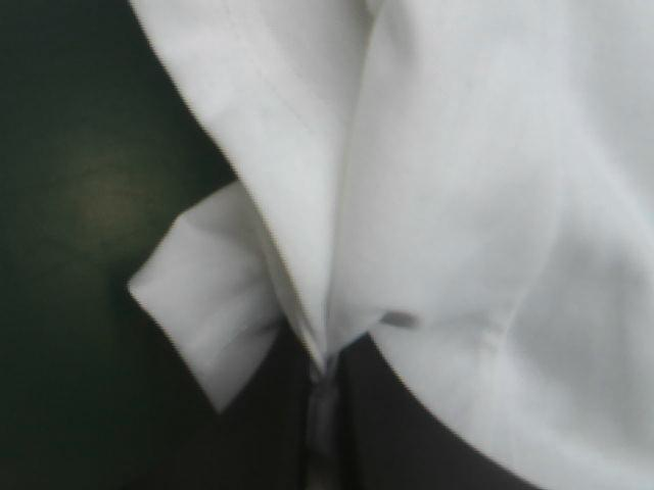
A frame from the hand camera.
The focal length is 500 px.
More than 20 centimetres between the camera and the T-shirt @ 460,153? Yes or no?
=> No.
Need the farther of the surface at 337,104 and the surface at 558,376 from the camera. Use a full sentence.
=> Given the surface at 337,104 and the surface at 558,376, the farther one from the lens is the surface at 558,376.
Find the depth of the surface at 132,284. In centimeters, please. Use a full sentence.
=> The distance between the lens and the surface at 132,284 is 10.4 centimetres.
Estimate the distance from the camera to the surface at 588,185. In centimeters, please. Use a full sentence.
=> The distance from the camera to the surface at 588,185 is 10.4 centimetres.
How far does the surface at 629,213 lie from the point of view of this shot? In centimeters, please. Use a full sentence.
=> The image puts the surface at 629,213 at a depth of 10.6 centimetres.
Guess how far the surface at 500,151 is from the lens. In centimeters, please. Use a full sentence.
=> As far as I can tell, the surface at 500,151 is 9.9 centimetres from the camera.
